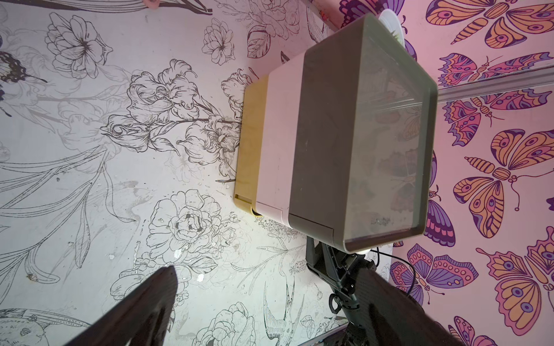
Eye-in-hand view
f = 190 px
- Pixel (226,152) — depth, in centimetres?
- 32.7 centimetres
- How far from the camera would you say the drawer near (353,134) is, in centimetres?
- 17.0 centimetres
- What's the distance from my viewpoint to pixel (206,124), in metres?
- 0.306 metres
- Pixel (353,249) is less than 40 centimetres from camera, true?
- yes
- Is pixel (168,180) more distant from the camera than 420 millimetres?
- no
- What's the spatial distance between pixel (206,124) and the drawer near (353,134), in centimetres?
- 22.2 centimetres
